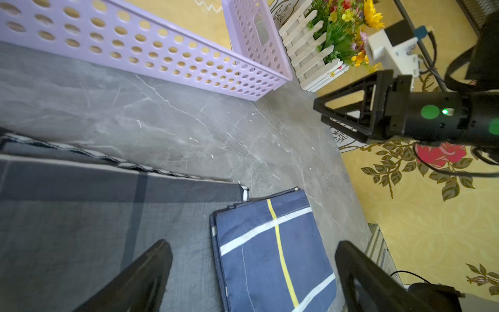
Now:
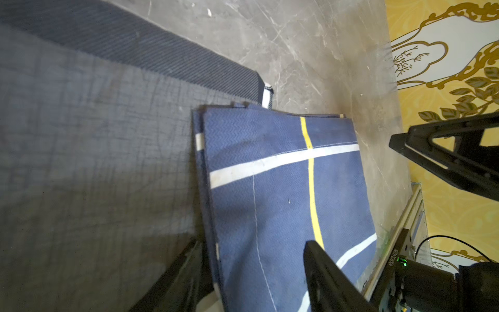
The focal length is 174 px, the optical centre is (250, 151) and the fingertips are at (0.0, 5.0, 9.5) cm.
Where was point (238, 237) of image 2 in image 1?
[236, 282]
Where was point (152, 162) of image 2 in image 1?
[192, 245]
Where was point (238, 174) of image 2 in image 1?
[233, 245]
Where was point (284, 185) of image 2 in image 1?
[261, 247]
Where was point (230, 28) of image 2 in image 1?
[223, 160]
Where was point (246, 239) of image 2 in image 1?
[241, 284]
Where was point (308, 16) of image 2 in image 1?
[266, 133]
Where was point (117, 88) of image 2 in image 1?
[180, 214]
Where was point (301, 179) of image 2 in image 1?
[271, 240]
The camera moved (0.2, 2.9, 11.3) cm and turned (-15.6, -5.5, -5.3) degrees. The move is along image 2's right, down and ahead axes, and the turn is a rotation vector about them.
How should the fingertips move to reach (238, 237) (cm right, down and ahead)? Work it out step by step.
Same point in image 1: (236, 282)
Lens distortion: small, but non-square pixels can throw off triangulation
Estimated depth ≈ 10.2 cm
Right of the camera ≈ -0.7 cm
Down from the camera ≈ 4.7 cm
From the fingertips = (right, down, depth) − fingertips = (-0.7, 4.7, 10.2) − (0.0, 5.0, 9.5) = (-0.7, -0.3, 0.7) cm
If I closed now, would that point be between the fingertips? maybe
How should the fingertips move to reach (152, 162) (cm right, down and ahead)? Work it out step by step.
Same point in image 1: (192, 245)
Lens distortion: small
Corrected for the turn = (192, 245) rotated by (15.6, 5.5, 5.3) degrees = (209, 185)
Disparity in x = 209 − 152 = 57 px
Pixels from centre = 209 − 250 = -41 px
Depth = (focal length × move right − pixels from centre × move ahead) / disparity = (174 × 0.2 − (-41) × 11.3) / 57 = (34.8 − (-463.3)) / 57 = 498.1 / 57 = 8.7 cm
Right of the camera = (x − centre x) × depth / focal length = (152 − 250) × 8.7 / 174 = -4.9 cm
Down from the camera = (y − centre y) × depth / focal length = (162 − 151) × 8.7 / 174 = 0.5 cm
From the fingertips = (right, down, depth) − fingertips = (-4.9, 0.5, 8.7) − (0.0, 5.0, 9.5) = (-4.9, -4.5, -0.8) cm
If I closed now, would that point be between the fingertips? no
